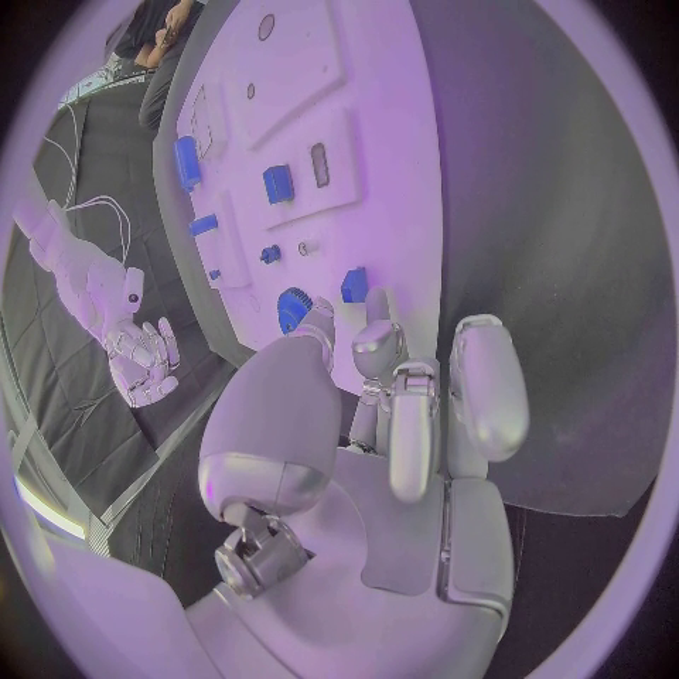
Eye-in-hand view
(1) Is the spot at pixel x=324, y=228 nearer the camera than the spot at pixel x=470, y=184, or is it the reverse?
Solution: the spot at pixel x=470, y=184
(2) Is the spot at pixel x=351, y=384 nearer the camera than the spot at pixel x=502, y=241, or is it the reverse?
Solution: the spot at pixel x=502, y=241
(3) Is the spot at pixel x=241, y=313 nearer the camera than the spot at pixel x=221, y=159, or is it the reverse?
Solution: the spot at pixel x=221, y=159
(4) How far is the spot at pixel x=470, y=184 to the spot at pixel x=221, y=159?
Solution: 25.8 centimetres
